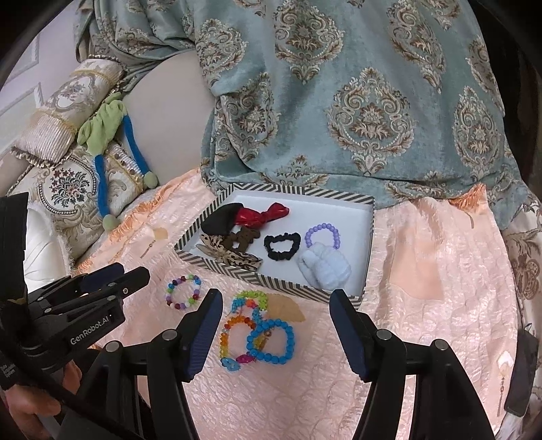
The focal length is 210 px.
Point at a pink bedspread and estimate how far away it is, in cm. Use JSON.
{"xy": [439, 278], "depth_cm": 24.8}
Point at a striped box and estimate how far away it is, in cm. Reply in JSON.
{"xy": [296, 289], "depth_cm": 27.0}
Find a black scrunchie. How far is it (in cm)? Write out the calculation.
Pixel: (275, 256)
Edge pixels: (265, 248), (299, 245)
Size in the image = √((299 − 265)² + (248 − 245)²) = 34 px
Real size ≈ 5.8 cm
Depth = focal length × real size / size in the image = 210 × 5.8 / 34 = 35.8 cm
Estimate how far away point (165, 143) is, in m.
0.656
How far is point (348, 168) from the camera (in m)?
0.436
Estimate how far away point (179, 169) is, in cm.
71.7
